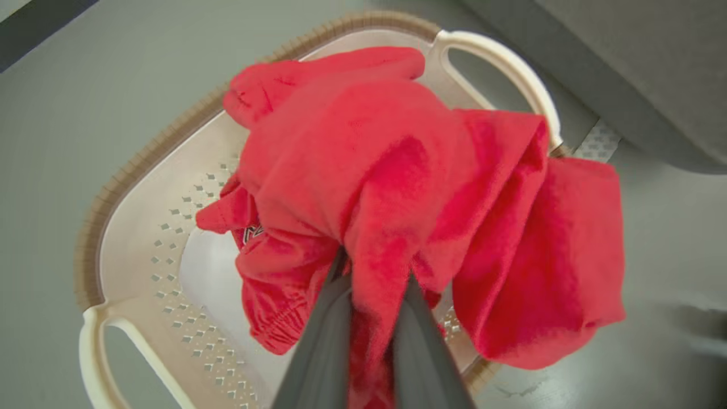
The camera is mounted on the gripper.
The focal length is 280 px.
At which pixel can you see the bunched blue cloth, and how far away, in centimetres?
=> This image doesn't seem to have a bunched blue cloth in it.
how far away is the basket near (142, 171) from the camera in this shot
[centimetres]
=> 17.6 centimeters.
